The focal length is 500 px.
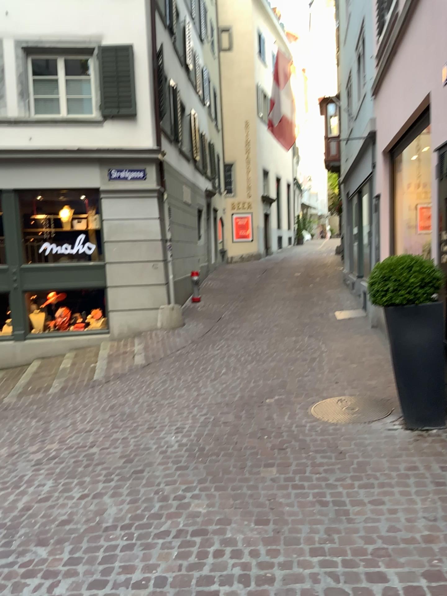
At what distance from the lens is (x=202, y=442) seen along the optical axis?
392cm

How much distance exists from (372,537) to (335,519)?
0.78ft

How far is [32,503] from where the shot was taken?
3219mm

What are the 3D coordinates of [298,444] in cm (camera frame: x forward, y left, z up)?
(368, -56, -114)

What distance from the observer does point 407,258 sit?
3.94 m

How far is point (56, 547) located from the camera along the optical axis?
8.71 feet

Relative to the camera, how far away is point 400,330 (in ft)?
12.4

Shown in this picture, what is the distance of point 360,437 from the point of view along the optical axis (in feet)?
12.1

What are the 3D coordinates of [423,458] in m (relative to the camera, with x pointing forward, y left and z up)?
(3.25, -1.32, -1.10)

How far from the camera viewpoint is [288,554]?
2.37m

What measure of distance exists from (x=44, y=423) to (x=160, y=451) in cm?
175

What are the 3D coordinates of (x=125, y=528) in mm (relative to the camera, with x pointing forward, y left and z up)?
(2760, 540, -1322)

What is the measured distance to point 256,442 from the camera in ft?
12.5

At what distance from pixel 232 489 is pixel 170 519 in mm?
461

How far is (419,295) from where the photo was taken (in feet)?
12.1

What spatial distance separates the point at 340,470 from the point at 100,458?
72.2 inches
